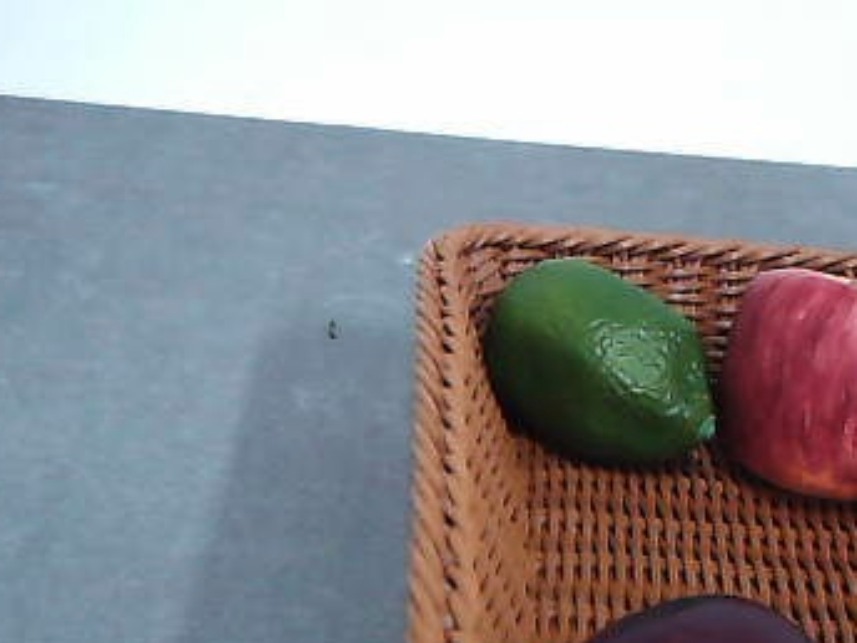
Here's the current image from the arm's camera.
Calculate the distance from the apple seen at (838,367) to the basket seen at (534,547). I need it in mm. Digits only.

103

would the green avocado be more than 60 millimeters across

Yep.

